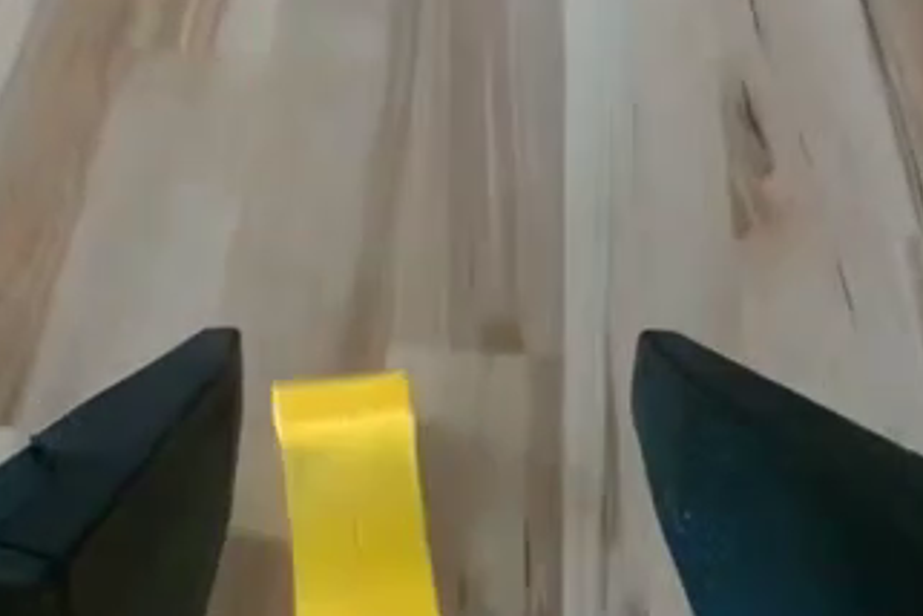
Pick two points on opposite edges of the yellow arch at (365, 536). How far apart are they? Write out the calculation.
Actual span ≈ 3.0 cm
Edge pixels: (291, 542), (426, 532)
Span in the image = √((426 - 291)² + (542 - 532)²) = 135 px
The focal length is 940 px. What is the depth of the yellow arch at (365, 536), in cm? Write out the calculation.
Depth = focal length × actual span / span in the image = 940 × 3.0 / 135 = 20.9 cm
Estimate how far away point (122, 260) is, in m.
0.251
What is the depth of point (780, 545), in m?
0.078
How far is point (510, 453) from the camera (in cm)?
22.1
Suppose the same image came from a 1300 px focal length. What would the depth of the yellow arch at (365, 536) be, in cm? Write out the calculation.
Depth = focal length × actual span / span in the image = 1300 × 3.0 / 135 = 28.9 cm
